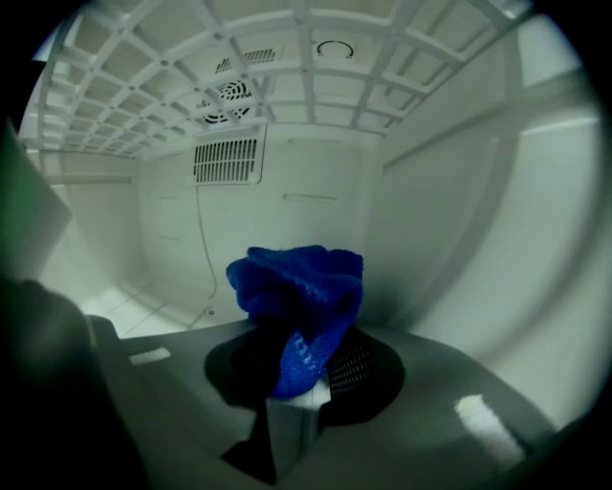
Operator: Tell me the distance from the viewpoint to the point at (351, 248). Use centimeters. Just the number.
Robot: 15.1
Operator: Tell me the distance from the viewpoint to the point at (317, 283). Use centimeters. Just the number.
Robot: 6.1
Operator: Tell me the distance from the viewpoint to the point at (270, 183). Use centimeters. Just the number.
Robot: 14.4
Operator: Tell me the distance from the viewpoint to the point at (341, 181). Use centimeters. Just the number.
Robot: 13.8
Operator: Tell me the distance from the viewpoint to the point at (265, 120). Use centimeters. Just the number.
Robot: 10.3
